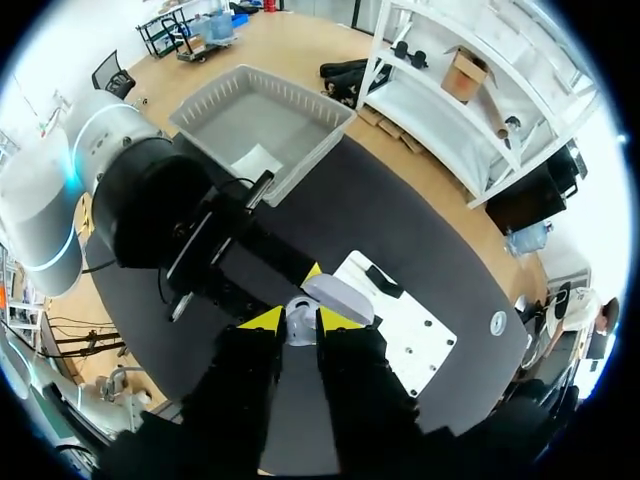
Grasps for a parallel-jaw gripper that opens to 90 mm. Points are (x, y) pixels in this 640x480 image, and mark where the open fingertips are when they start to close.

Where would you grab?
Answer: [[372, 292], [387, 272]]

